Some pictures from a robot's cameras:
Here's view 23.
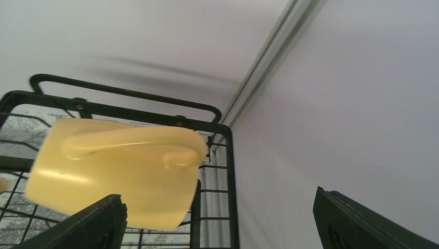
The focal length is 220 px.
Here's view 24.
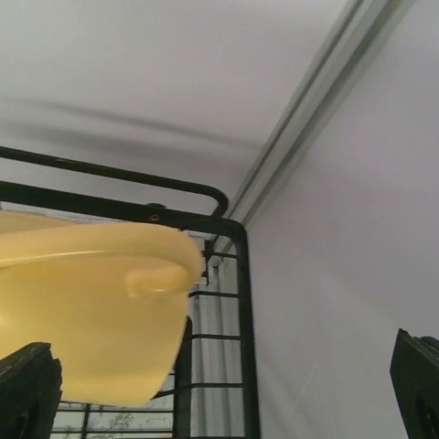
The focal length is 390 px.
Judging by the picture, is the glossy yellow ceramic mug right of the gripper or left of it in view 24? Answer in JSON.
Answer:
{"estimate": "left"}
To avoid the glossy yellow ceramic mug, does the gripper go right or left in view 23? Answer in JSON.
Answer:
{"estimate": "right"}
